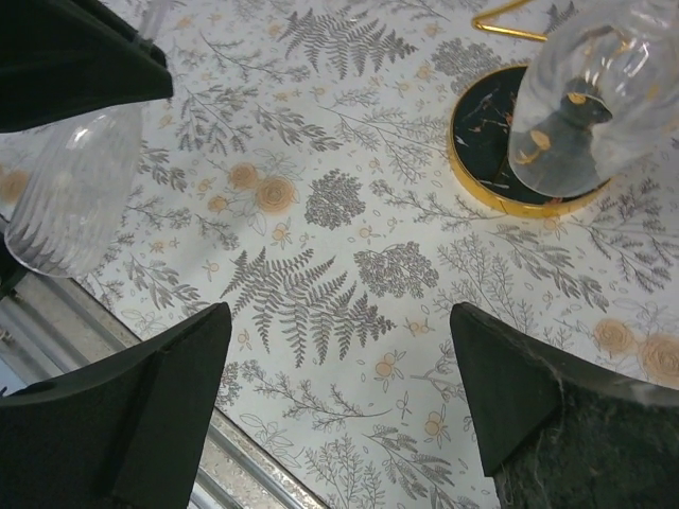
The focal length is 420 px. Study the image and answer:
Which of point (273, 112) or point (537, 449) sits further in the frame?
point (273, 112)

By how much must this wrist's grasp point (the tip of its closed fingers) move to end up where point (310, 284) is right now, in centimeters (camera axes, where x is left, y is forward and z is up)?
(2.9, 22.2, -0.4)

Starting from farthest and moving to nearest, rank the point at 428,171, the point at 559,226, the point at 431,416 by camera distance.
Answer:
1. the point at 428,171
2. the point at 559,226
3. the point at 431,416

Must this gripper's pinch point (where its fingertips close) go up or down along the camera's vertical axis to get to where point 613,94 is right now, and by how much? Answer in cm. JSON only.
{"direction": "up", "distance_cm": 8.6}

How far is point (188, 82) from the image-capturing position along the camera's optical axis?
464 mm

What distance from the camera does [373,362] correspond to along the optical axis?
0.344 metres

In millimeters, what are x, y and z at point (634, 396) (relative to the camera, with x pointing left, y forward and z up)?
(-47, 66, -22)

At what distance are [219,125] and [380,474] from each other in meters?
0.367

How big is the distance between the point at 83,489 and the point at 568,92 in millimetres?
212

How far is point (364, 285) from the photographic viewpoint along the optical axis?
0.365 meters

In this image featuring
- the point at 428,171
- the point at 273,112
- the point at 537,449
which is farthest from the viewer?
the point at 273,112

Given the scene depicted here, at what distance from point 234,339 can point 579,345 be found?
286 millimetres

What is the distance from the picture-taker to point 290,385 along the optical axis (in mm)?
345

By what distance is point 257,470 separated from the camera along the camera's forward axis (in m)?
0.326

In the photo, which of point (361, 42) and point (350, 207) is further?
point (361, 42)

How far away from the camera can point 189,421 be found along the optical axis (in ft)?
0.356

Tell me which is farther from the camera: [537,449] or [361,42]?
[361,42]

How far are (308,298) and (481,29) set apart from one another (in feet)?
1.115

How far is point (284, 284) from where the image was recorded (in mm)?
373

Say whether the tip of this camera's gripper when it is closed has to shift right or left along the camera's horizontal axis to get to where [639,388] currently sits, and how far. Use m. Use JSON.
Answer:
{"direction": "right", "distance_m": 0.054}

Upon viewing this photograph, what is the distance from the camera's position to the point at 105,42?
16.5cm

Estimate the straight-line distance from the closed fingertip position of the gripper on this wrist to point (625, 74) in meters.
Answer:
0.147

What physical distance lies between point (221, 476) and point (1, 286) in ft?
0.921

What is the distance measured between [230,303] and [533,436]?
32.0 centimetres

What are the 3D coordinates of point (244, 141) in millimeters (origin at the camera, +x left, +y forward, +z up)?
(102, 429, 122)

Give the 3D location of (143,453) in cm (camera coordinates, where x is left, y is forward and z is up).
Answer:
(4.1, 8.5, -4.0)

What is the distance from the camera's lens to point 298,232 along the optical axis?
1.275 feet
